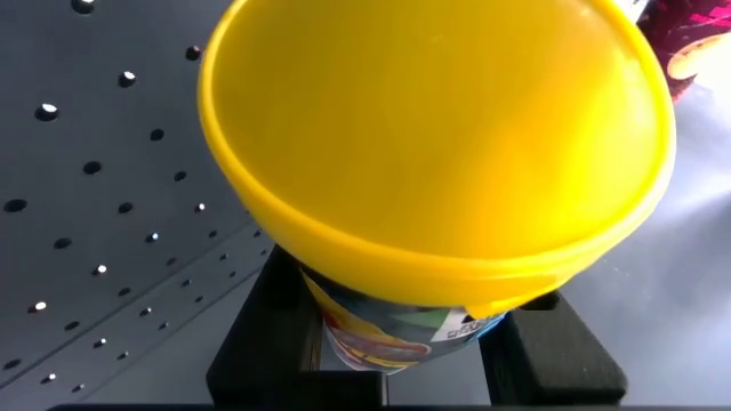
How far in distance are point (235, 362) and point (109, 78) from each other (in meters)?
0.126

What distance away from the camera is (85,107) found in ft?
0.451

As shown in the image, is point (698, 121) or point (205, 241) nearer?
point (205, 241)

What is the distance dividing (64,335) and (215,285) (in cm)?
8.0

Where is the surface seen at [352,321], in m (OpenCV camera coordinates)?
(-0.002, 0.021, 0.073)

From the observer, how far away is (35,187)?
0.143 metres

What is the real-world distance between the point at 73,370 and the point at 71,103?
0.154 m

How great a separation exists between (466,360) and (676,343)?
0.134 metres

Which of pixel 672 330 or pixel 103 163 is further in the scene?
pixel 672 330

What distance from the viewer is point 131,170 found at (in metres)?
0.165

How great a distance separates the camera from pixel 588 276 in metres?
0.259

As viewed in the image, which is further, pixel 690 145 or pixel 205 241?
pixel 690 145

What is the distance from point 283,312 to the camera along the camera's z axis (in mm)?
79

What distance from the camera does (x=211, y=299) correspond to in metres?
0.248

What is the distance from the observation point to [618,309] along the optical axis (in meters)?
0.244

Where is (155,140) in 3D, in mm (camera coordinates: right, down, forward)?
(-93, -33, 164)

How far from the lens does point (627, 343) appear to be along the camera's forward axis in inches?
9.08

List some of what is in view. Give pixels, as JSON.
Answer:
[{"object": "held can", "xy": [434, 148]}]
